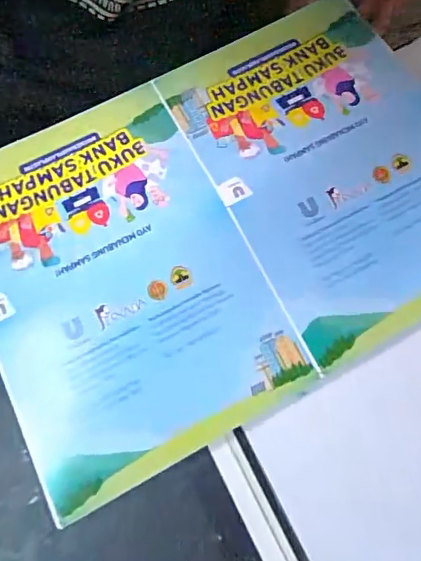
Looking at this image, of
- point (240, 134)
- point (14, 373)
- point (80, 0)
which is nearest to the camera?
point (14, 373)

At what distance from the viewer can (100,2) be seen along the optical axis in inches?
12.65

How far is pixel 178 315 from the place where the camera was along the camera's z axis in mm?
272

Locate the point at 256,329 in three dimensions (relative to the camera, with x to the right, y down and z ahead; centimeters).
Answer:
(2.4, 2.4, 27.5)

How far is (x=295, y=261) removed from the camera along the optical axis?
0.925 ft

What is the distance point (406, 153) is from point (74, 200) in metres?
0.207

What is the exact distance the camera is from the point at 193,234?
0.275 metres

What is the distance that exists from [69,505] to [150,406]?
0.060 m

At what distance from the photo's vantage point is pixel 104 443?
0.857 feet

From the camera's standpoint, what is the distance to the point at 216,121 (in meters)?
0.291

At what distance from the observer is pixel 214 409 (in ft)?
0.883

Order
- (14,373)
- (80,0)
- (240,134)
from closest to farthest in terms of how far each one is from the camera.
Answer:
(14,373) → (240,134) → (80,0)

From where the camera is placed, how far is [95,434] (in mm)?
261

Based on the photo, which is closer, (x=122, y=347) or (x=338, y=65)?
(x=122, y=347)

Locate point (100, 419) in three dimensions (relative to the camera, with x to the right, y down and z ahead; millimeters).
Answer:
(-58, 70, 262)

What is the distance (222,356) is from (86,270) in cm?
9.0

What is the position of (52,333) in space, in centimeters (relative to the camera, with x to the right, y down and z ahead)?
(-8.8, 2.7, 26.5)

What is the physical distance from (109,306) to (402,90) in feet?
0.756

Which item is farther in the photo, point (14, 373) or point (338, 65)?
point (338, 65)

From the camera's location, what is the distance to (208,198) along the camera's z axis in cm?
27.9

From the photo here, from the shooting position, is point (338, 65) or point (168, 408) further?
point (338, 65)

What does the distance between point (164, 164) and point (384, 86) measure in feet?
0.502

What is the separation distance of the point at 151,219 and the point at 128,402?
0.329 ft
